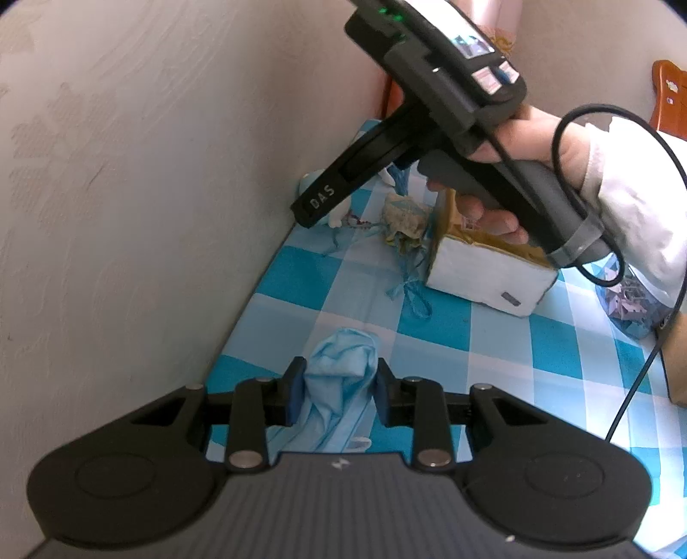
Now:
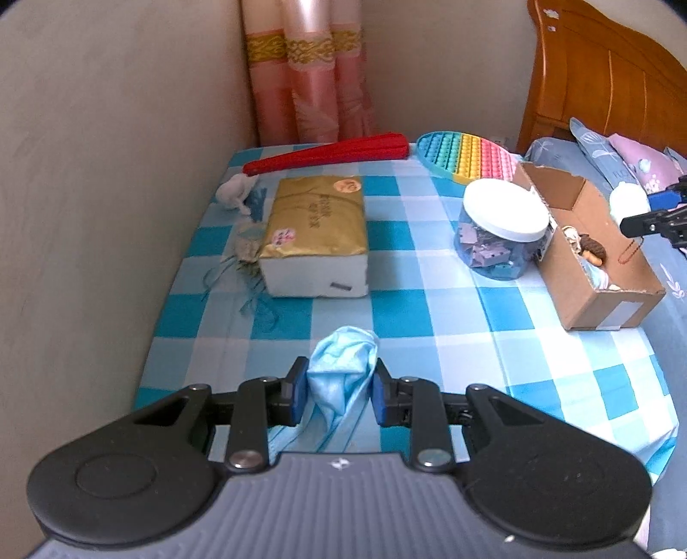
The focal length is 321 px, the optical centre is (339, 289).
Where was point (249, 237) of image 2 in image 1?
[404, 209]
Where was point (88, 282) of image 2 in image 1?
[209, 184]
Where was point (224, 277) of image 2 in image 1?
[364, 246]
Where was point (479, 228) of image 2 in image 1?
[631, 277]
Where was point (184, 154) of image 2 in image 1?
[337, 93]
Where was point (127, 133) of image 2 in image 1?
[306, 30]
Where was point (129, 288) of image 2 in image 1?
[250, 218]
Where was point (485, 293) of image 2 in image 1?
[620, 346]
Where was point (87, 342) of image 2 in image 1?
[178, 273]
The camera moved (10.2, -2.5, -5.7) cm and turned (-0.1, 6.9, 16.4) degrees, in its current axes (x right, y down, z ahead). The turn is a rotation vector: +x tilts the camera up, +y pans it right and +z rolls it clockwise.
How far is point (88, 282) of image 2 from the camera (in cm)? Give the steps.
Same point in image 1: (209, 184)
Lens distortion: too large to triangulate
Depth ≈ 19.4 cm
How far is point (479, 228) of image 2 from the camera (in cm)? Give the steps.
Same point in image 1: (631, 277)
Lens distortion: too large to triangulate
Depth ≈ 29.8 cm
